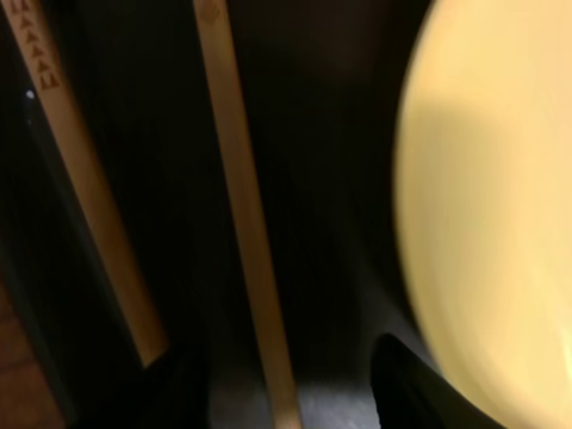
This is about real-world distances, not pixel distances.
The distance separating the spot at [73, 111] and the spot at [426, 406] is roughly one hundred one millimetres.
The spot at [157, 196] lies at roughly one hundred five millimetres from the camera.
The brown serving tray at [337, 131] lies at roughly one hundred three millimetres from the camera.
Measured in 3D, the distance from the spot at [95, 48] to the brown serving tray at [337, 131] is sixty-eight millimetres.
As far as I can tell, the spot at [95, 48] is one hundred two millimetres from the camera.
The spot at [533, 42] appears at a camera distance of ninety-seven millimetres.
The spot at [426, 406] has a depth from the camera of sixty-one millimetres.
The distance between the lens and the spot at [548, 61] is ninety-seven millimetres.
